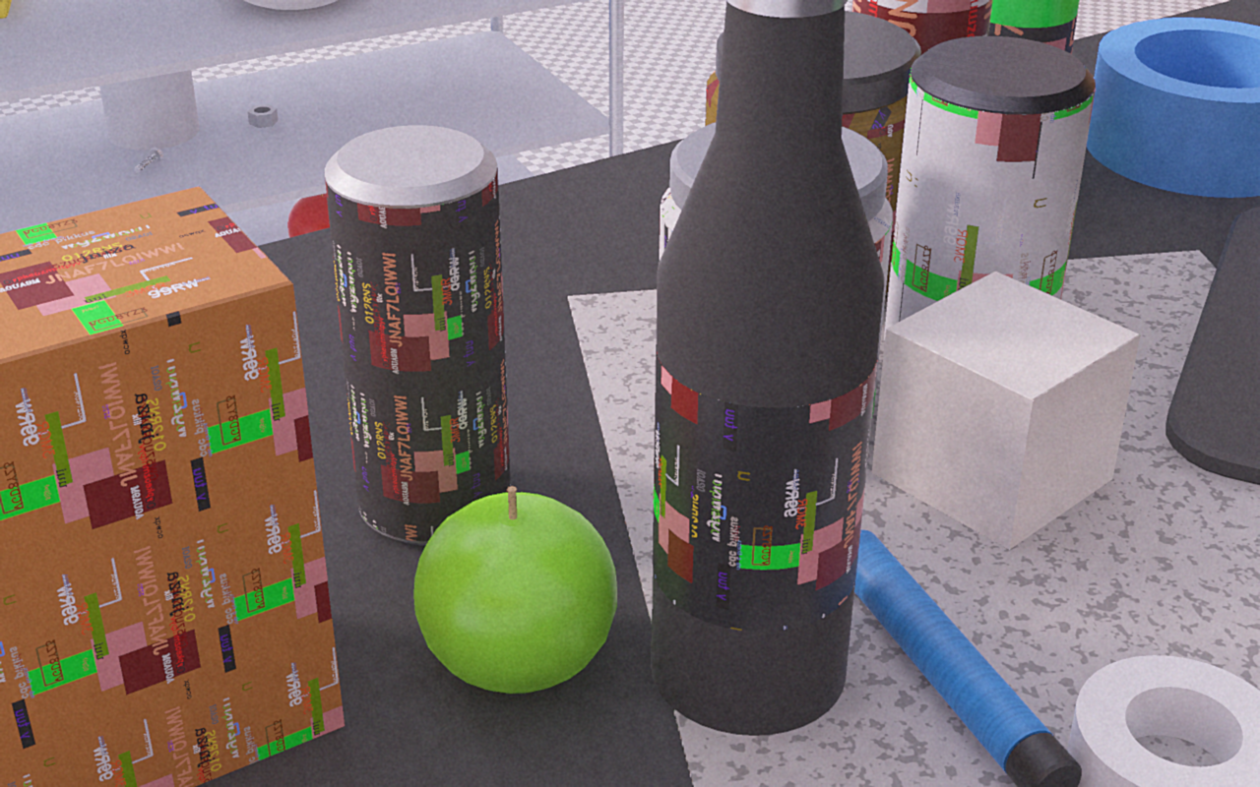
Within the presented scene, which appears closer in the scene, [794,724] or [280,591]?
[280,591]

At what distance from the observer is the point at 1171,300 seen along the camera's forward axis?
0.72m

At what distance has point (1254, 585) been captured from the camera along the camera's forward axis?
561mm

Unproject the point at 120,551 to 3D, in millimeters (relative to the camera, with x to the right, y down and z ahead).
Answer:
(-129, 40, 433)

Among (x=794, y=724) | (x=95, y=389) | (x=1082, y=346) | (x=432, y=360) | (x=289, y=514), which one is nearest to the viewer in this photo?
(x=95, y=389)

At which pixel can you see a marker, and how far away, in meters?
[961, 673], 0.501 meters

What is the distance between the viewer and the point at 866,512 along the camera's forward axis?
594 mm

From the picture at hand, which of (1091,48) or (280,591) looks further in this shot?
(1091,48)

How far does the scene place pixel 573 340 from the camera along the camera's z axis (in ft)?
2.27

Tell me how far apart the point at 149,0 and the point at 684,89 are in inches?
56.74

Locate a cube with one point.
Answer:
[1002,406]

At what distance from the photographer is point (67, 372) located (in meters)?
0.40

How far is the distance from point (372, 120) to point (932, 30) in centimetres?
110.0

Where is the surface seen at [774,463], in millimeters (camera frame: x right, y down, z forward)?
(38, 18, 448)

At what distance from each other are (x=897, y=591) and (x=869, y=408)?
0.304ft

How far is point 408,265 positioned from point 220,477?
10.5cm

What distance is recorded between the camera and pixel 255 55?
1.52m

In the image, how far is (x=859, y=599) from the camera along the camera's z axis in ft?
1.82

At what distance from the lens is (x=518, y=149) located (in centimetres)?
169.6
